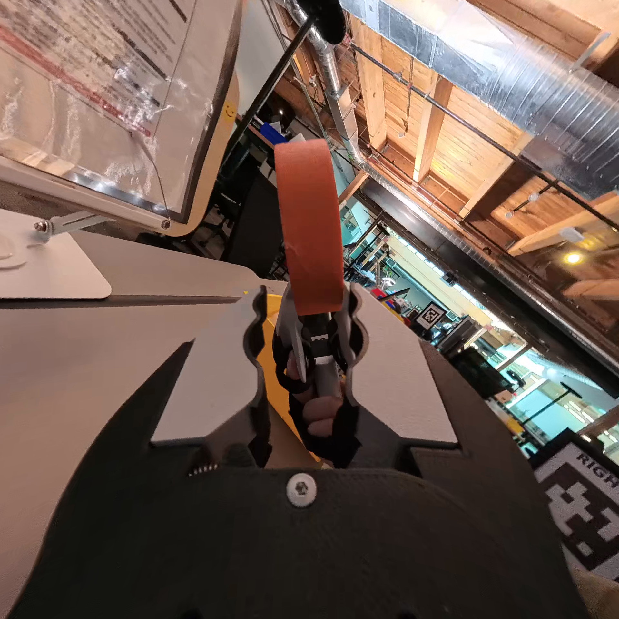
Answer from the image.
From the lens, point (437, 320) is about 2.9 m away.
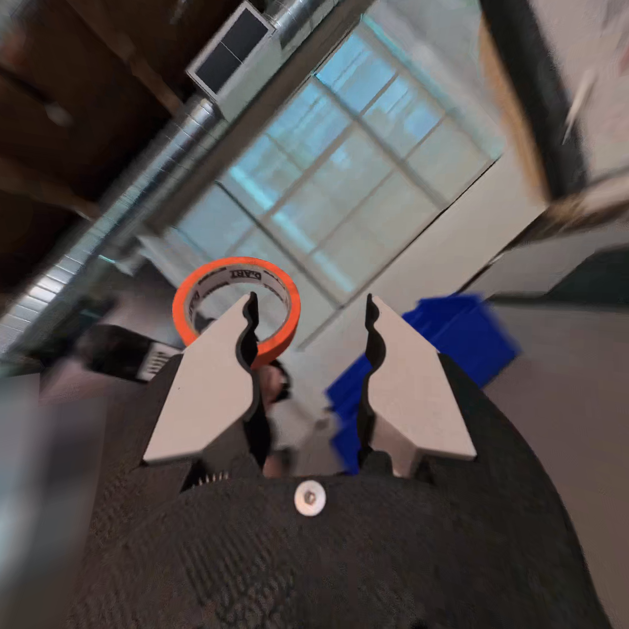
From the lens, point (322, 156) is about 2.9 m away.
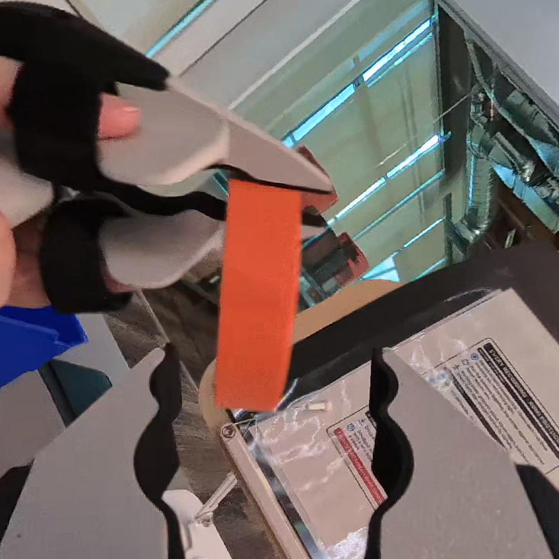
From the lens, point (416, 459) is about 0.1 m away.
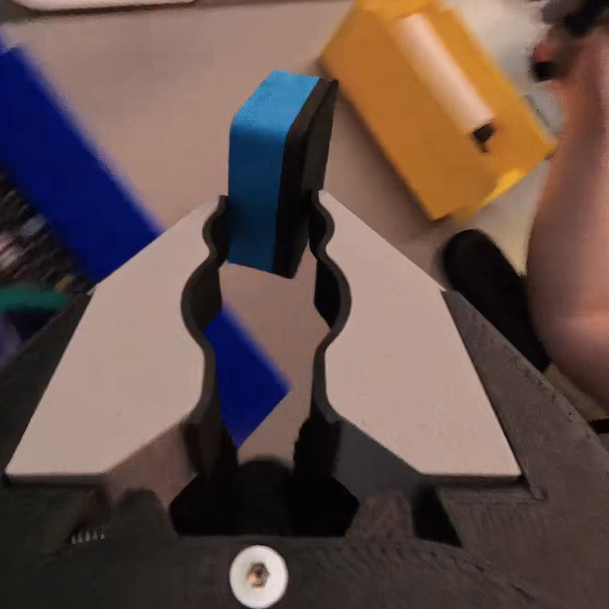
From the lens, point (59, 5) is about 0.4 m away.
